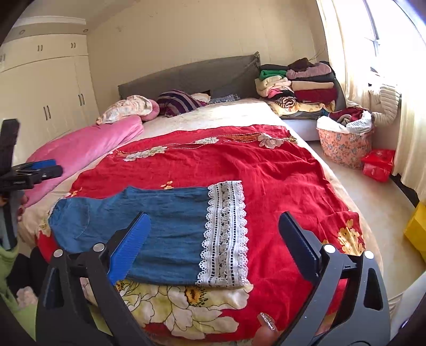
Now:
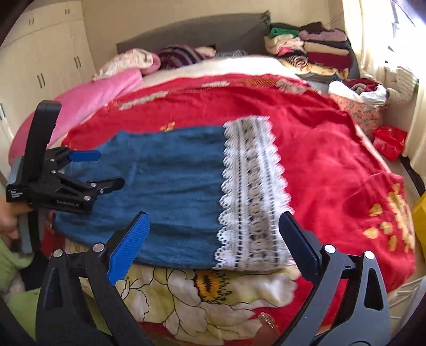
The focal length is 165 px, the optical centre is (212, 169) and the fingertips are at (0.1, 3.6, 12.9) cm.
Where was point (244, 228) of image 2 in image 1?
[215, 260]
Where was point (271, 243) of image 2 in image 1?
[230, 268]
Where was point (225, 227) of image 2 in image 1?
[204, 260]
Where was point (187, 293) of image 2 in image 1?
[180, 300]
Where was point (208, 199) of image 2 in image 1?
[194, 242]
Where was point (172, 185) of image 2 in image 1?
[170, 232]
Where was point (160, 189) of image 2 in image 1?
[162, 234]
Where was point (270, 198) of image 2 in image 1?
[233, 241]
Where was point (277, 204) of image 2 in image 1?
[237, 244]
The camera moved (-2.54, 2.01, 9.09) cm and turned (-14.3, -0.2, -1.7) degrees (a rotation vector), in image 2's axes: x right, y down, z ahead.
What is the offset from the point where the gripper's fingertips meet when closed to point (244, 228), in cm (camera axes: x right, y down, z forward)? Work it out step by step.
Same point in image 1: (215, 260)
Lens distortion: significant, but it mostly cancels in the depth
Without the rotation = (215, 260) rotated by (14.3, 0.2, 1.7) degrees = (213, 212)
Shift in x = 213 - 244 = -31 px
Pixels from centre = 213 - 212 = 1 px
Depth = (focal length · move right - pixels from centre · move ahead) / shift = (165 · (-2.54) - 1 · 9.09) / (-31) = (-419.1 - 9.09) / (-31) = -428.19 / (-31) = 13.8 cm
Right of the camera ≈ 2.8 cm
Down from the camera ≈ 5.2 cm
From the fingertips = (right, down, depth) - fingertips = (2.8, 5.2, 13.8) - (0.1, 3.6, 12.9) = (2.7, 1.6, 0.9) cm
Between the fingers? maybe
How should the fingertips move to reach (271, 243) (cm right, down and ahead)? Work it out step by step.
Same point in image 1: (230, 268)
Lens distortion: too large to triangulate
Estimated depth ≈ 11.6 cm
Right of the camera ≈ 4.7 cm
Down from the camera ≈ 5.9 cm
From the fingertips = (right, down, depth) - fingertips = (4.7, 5.9, 11.6) - (0.1, 3.6, 12.9) = (4.6, 2.3, -1.3) cm
Between the fingers? no
